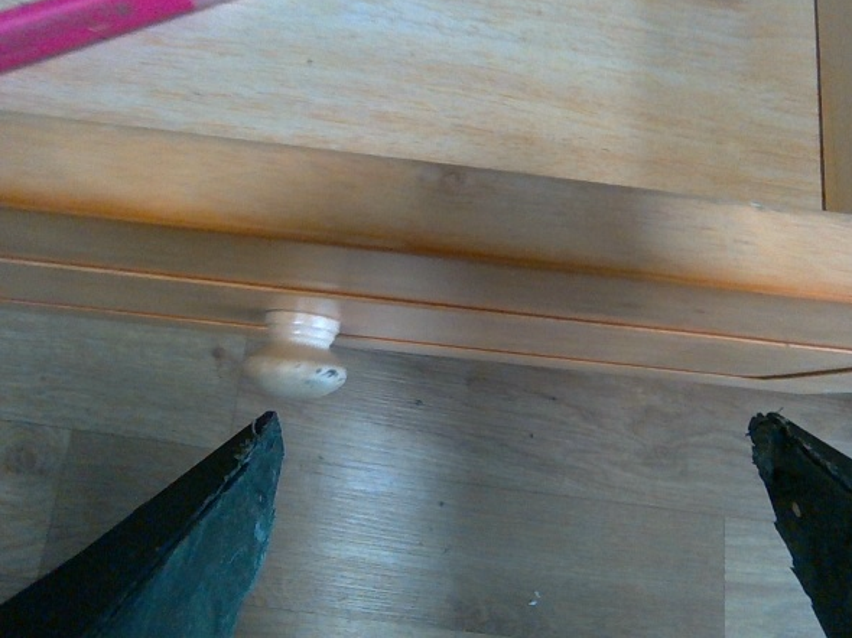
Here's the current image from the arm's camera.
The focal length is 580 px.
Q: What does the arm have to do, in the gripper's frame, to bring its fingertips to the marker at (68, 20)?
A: Left 5 inches / up 2 inches / forward 5 inches
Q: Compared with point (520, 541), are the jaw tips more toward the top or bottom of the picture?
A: Top
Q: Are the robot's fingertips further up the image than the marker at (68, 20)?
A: Nope
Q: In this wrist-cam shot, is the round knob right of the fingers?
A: Nope
